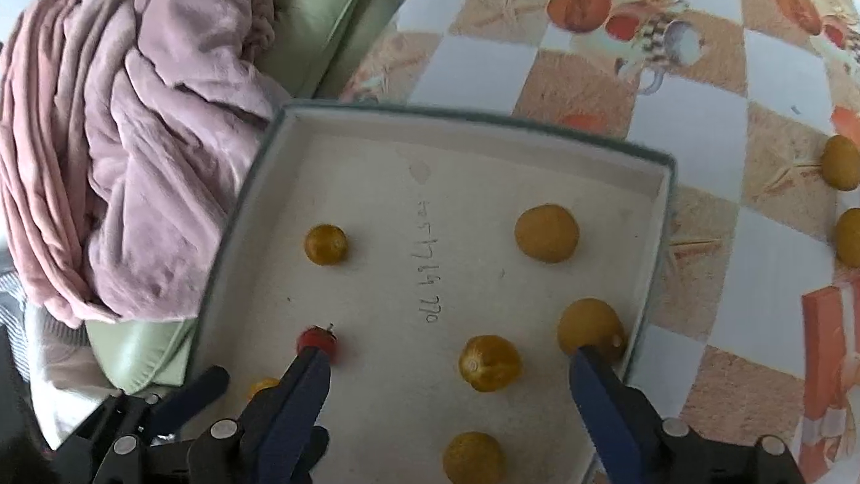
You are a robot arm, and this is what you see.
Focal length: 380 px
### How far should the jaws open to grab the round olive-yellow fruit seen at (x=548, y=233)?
approximately 2.5 cm

